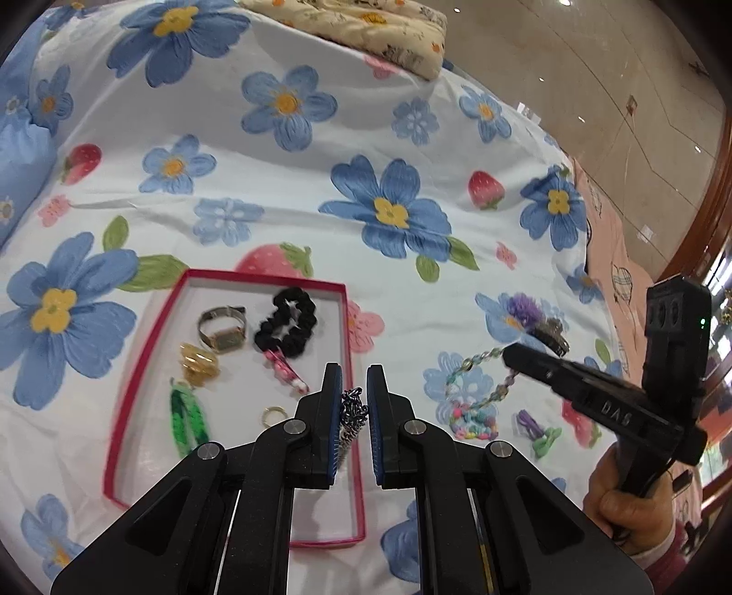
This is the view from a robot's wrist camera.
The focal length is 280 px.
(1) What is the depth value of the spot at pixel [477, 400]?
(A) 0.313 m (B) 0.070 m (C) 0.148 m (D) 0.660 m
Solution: A
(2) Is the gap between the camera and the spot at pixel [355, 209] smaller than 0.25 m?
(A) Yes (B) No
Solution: B
